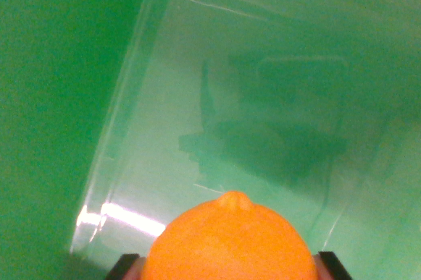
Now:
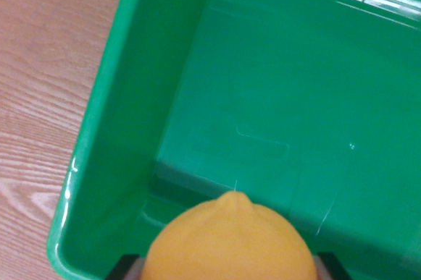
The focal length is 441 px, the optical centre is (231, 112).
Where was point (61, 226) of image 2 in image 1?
out of view
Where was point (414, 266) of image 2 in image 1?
out of view
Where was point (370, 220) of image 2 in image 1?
out of view
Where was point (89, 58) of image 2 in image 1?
out of view
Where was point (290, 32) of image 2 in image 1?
[312, 21]
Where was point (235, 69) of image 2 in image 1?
[211, 88]
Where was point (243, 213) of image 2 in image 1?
moved
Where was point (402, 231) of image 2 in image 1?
out of view
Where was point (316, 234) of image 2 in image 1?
out of view
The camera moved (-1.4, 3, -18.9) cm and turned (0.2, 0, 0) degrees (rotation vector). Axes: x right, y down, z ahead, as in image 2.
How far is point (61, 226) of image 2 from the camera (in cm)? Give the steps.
Match in image 1: out of view, so can't triangulate
Depth ≈ 30.9 cm
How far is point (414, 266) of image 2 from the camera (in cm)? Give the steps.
Match in image 1: out of view, so can't triangulate
Depth ≈ 41.8 cm
